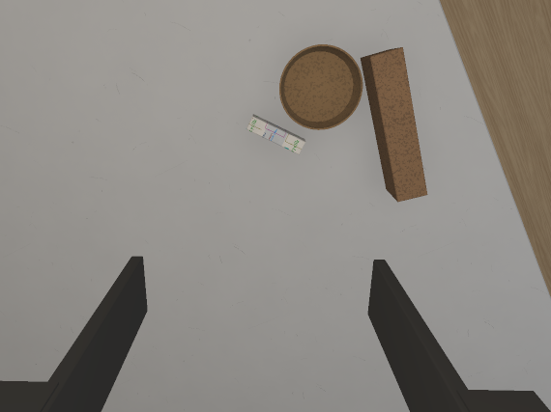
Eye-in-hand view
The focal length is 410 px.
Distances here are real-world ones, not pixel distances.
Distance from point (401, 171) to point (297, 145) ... 4.5 inches
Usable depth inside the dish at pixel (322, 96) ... 0.9 inches
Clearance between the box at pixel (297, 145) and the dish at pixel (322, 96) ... 0.6 inches
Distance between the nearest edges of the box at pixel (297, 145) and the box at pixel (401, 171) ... 3.1 inches
